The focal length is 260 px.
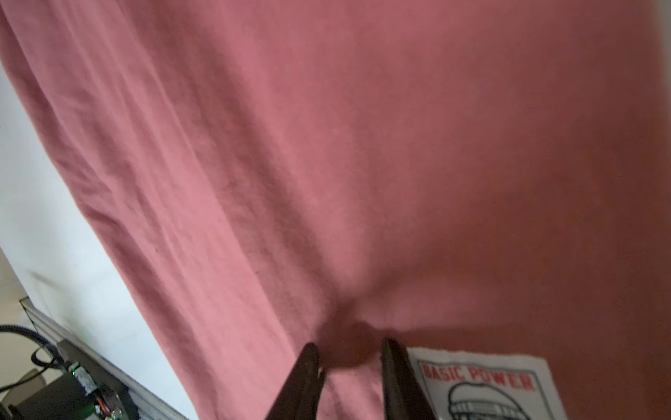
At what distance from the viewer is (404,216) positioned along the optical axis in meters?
0.071

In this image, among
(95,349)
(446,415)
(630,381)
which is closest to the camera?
(630,381)

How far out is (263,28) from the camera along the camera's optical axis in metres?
0.068

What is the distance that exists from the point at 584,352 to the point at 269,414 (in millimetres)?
77

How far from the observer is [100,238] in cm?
16.1

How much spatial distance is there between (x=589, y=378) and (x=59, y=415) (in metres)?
0.517

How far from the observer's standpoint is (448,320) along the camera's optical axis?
0.075 m

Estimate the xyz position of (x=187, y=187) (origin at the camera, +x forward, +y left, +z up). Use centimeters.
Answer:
(10.7, 5.8, 0.8)

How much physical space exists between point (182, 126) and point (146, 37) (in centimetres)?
2.6

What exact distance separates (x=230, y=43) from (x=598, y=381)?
124 millimetres

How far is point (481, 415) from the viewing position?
78mm

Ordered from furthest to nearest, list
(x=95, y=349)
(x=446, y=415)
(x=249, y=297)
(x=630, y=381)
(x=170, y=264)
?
(x=95, y=349) > (x=170, y=264) > (x=249, y=297) > (x=446, y=415) > (x=630, y=381)

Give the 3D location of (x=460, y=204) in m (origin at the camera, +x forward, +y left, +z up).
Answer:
(0.063, -0.031, 0.001)

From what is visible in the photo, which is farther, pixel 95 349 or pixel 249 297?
pixel 95 349

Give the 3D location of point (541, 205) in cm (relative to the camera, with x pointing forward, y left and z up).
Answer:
(5.5, -4.5, 0.1)

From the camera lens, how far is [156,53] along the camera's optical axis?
84mm

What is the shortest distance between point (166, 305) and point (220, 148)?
0.123 metres

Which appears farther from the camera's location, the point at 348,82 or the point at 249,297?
the point at 249,297

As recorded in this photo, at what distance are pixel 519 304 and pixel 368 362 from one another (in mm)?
54

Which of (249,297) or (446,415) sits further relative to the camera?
(249,297)

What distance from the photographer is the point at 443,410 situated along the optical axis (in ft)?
0.277

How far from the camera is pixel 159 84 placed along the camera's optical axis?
8.9 centimetres

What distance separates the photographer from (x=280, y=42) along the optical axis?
6.8 cm
